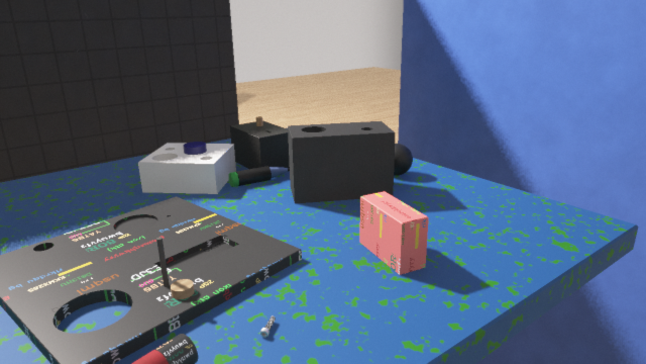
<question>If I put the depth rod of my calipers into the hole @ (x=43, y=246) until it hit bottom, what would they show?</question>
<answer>About 0.6 centimeters.</answer>
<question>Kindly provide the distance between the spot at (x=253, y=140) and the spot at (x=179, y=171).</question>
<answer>About 11.2 centimeters.</answer>
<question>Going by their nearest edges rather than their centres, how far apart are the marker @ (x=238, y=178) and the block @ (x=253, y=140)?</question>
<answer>About 1.1 centimeters.</answer>
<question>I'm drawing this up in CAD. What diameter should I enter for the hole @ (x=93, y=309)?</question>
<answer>About 5.3 centimeters.</answer>
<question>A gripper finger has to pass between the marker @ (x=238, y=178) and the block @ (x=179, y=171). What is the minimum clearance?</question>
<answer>About 0.6 centimeters.</answer>
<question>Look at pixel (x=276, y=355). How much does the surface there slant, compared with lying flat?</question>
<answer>About 0°.</answer>
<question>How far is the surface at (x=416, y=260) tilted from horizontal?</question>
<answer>About 90°.</answer>
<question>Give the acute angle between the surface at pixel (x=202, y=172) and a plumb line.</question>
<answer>About 0°.</answer>
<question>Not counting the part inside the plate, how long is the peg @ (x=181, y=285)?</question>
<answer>About 0.7 centimeters.</answer>
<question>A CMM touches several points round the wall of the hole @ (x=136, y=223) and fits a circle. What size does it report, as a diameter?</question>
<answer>About 4.3 centimeters.</answer>
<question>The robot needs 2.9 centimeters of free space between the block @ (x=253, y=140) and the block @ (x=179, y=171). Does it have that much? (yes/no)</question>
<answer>No.</answer>
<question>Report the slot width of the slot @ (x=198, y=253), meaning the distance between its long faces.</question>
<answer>About 2.9 centimeters.</answer>
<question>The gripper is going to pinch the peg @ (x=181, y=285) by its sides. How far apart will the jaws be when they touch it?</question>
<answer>About 1.7 centimeters.</answer>
